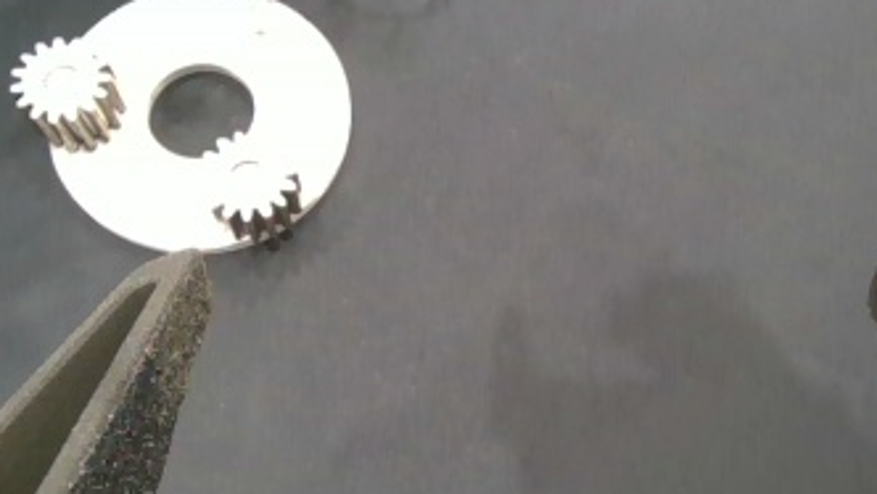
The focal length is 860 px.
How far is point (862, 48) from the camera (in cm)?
44.6
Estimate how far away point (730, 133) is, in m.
0.425
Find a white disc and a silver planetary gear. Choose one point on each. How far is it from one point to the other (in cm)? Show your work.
White disc: at (194, 30), depth ≈ 40.7 cm
Silver planetary gear: at (64, 85), depth ≈ 38.0 cm
Difference in the image plane ≈ 6.0 cm
Depth difference = 40.7 − 38.0 = 2.7 cm
Straight-line distance = √(difference in the image plane² + depth difference²) = √(6.0² + 2.7²) = 6.6 cm
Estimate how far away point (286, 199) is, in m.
0.371
